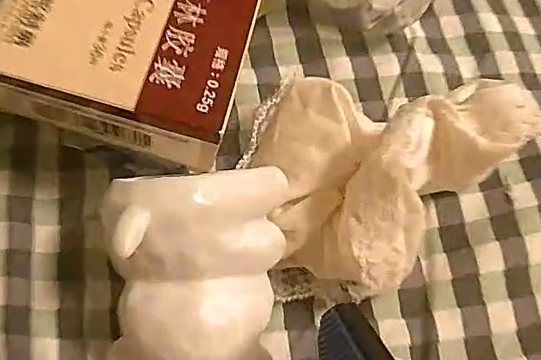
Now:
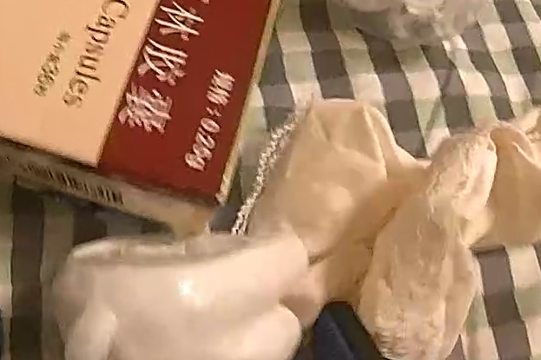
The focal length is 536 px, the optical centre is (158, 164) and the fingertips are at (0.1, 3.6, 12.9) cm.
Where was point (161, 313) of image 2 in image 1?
[180, 209]
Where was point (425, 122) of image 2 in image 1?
[387, 94]
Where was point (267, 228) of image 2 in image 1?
[261, 166]
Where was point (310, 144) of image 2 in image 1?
[291, 113]
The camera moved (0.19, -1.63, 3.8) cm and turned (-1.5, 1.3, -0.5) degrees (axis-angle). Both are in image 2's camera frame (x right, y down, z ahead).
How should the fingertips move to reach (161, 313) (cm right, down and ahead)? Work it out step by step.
Same point in image 1: (180, 209)
Lens distortion: small
Corrected for the turn = (180, 209) rotated by (1.5, -1.3, 0.5) degrees = (167, 195)
Parallax in y = 195 - 313 = -118 px
Pixels from centre = 195 - 164 = 31 px
Depth = (focal length * move down - pixels from centre * move ahead) / parallax = (536 * (-1.63) - 31 * 3.8) / (-118) = (-873.68 - 117.8) / (-118) = -991.48 / (-118) = 8.4 cm
Right of the camera = (x - centre x) * depth / focal length = (161 - 158) * 8.4 / 536 = 0.0 cm
Down from the camera = (y - centre y) * depth / focal length = (313 - 164) * 8.4 / 536 = 2.3 cm
From the fingertips = (right, down, depth) - fingertips = (0.0, 2.3, 8.4) - (0.1, 3.6, 12.9) = (-0.1, -1.3, -4.5) cm
Would closing now pinch that exact spot? no
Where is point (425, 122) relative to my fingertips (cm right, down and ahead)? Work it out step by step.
Same point in image 1: (387, 94)
Lens distortion: large, but it has little effect on this depth
Corrected for the turn = (387, 94) rotated by (1.5, -1.3, 0.5) degrees = (374, 82)
Parallax in x = 374 - 425 = -51 px
Pixels from centre = 374 - 158 = 216 px
Depth = (focal length * move right - pixels from centre * move ahead) / parallax = (536 * 0.19 - 216 * 3.8) / (-51) = (101.84 - 820.8) / (-51) = -718.96 / (-51) = 14.1 cm
Right of the camera: about 7.7 cm
Down from the camera: about -1.2 cm
From the fingertips = (right, down, depth) - fingertips = (7.7, -1.2, 14.1) - (0.1, 3.6, 12.9) = (7.6, -4.8, 1.2) cm
Would closing now pinch that exact spot? no
